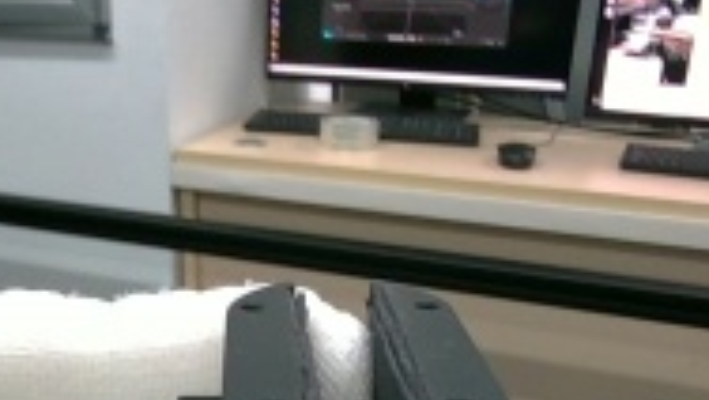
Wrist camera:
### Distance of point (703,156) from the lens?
141.0 centimeters

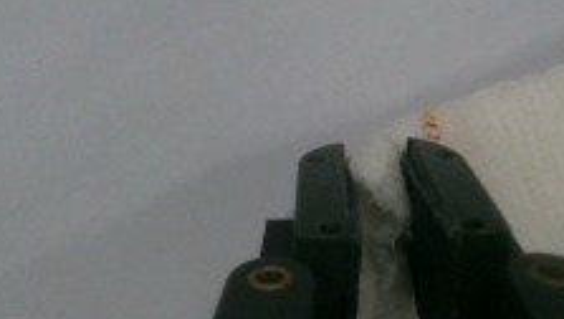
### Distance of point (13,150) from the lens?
11.4 centimeters

